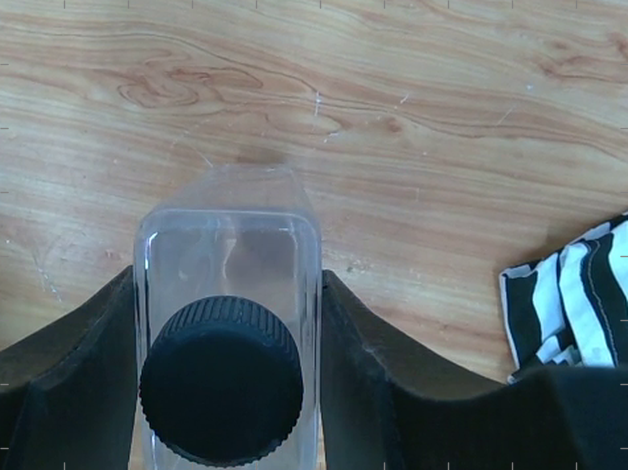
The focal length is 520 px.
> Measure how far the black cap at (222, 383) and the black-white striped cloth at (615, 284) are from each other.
29.2 cm
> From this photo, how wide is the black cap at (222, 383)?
3.4 cm
